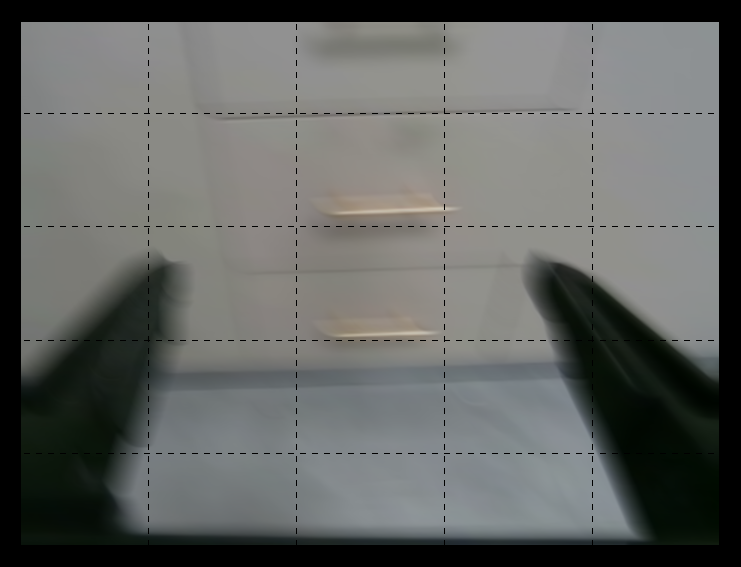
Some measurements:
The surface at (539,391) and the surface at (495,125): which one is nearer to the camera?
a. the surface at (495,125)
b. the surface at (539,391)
a
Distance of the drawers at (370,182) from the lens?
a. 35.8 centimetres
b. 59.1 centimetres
b
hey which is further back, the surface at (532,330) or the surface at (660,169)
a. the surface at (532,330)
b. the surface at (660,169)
a
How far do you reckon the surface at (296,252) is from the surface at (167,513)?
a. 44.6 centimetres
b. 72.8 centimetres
a
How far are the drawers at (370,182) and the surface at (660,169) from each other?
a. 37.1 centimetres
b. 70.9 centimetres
a
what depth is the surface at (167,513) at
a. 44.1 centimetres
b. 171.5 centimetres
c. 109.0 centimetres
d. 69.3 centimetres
d
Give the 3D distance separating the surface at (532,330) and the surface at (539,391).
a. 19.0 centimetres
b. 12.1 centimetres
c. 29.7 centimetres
a
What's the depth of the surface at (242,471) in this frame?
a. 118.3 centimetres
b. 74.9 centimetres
b
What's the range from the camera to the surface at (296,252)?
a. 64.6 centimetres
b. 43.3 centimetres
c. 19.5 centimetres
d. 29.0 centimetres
a
